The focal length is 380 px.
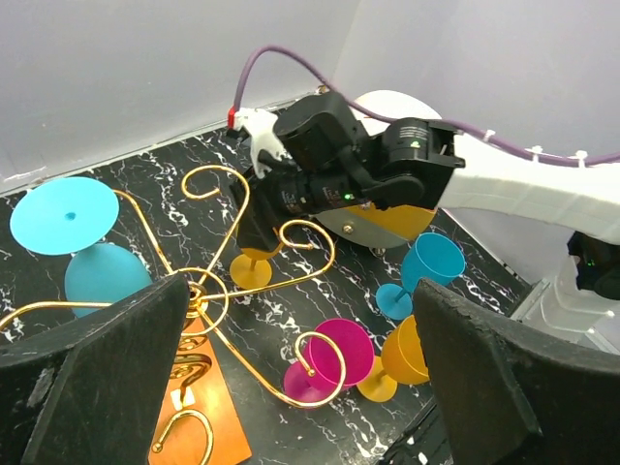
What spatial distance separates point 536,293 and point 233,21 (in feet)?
2.768

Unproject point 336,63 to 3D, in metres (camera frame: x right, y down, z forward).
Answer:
(0.092, -0.469, 1.031)

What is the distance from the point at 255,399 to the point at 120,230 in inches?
14.40

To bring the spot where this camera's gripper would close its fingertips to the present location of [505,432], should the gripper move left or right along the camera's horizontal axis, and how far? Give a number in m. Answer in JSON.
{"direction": "right", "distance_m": 0.045}

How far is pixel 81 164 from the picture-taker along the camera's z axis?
0.713 meters

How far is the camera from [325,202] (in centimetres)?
39.5

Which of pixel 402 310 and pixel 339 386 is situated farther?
pixel 402 310

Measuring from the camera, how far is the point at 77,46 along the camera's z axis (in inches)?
22.76

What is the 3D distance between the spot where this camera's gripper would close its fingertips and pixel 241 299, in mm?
508

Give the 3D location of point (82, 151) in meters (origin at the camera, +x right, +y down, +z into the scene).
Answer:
(-0.415, -0.157, 0.708)

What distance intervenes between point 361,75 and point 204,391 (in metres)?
0.841

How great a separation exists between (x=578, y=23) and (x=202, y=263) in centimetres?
73.0

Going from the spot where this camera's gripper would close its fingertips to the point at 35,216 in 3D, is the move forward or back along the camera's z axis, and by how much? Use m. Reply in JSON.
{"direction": "forward", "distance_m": 0.133}

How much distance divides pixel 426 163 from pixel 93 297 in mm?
321

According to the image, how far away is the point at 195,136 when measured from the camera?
0.833 m

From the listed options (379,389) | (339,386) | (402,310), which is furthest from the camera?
(402,310)

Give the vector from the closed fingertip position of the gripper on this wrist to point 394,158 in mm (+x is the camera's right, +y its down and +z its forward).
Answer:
(82, -86, 182)

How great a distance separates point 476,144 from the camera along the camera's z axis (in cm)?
34.5

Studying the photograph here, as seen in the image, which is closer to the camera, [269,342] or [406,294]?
[269,342]

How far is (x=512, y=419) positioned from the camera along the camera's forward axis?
0.077m

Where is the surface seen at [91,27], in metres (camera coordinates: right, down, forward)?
(-0.323, -0.318, 0.573)

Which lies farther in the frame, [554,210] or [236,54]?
[236,54]

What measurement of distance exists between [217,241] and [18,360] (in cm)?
63.5

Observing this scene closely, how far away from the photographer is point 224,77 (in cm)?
81.3

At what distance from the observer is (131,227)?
2.183 feet

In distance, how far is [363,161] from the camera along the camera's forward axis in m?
0.355

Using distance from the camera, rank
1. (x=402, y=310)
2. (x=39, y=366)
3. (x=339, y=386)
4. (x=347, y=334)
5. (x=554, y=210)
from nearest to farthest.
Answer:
1. (x=39, y=366)
2. (x=554, y=210)
3. (x=339, y=386)
4. (x=347, y=334)
5. (x=402, y=310)
